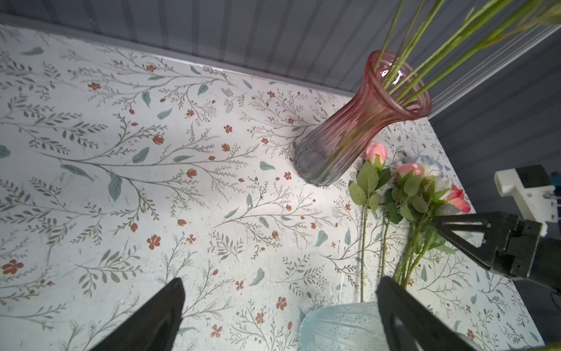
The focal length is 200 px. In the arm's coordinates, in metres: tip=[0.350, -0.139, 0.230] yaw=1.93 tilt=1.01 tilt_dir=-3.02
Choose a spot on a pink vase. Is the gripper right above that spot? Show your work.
Pink vase: pixel (332, 146)
Going straight down, the gripper lands at: (223, 291)
Error right in the image ≈ 0.133 m
Error up in the image ≈ 0.188 m
Image right, in the arm's axes = (cos(yaw), sin(yaw)) = (cos(1.93), sin(1.93)) = (-0.352, 0.936)
Image up, in the arm's axes = (-sin(yaw), cos(yaw)) = (-0.936, -0.352)
Move = error right × image right + error up × image up = 0.133 × (-0.352, 0.936) + 0.188 × (-0.936, -0.352) = (-0.223, 0.058) m
Goal = tip + move = (0.350, -0.139) + (-0.223, 0.058) = (0.127, -0.081) m
Distance to move = √((-0.223)² + 0.058²) = 0.230 m
Lined up (within 0.02 m)? 0.230 ≥ 0.02, so no
